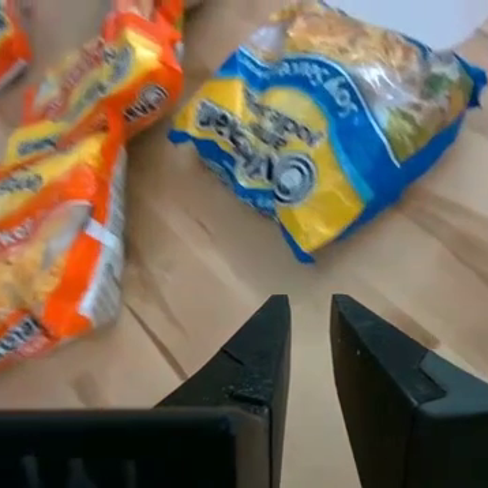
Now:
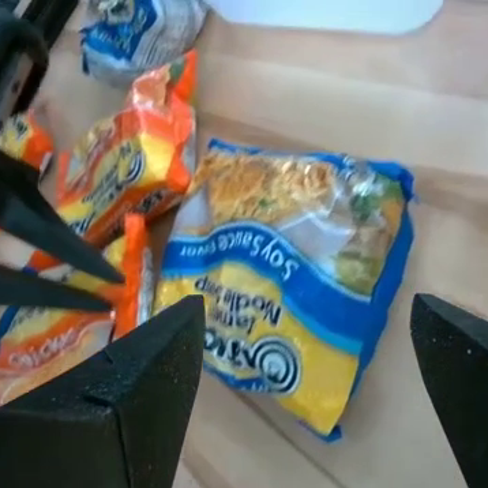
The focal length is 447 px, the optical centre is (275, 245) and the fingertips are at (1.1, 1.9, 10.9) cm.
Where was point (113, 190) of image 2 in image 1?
[94, 99]
